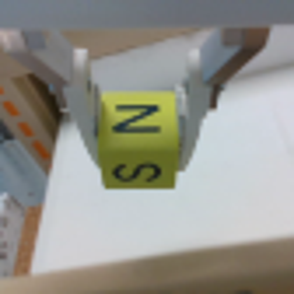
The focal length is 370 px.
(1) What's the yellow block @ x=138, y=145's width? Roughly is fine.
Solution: 0.04 metres
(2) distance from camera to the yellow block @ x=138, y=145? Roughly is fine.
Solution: 0.17 metres
